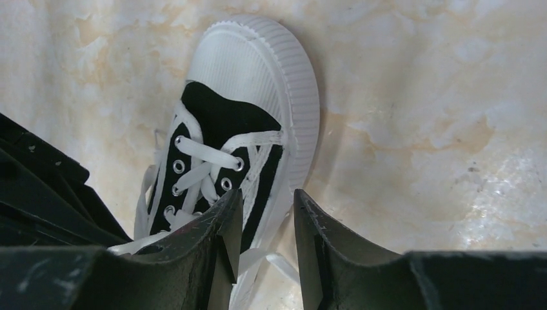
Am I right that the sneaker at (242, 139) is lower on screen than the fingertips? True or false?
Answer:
False
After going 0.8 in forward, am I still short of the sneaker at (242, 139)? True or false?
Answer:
True
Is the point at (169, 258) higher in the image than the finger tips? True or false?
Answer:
False
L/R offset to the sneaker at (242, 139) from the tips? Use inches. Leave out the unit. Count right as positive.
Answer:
-0.6
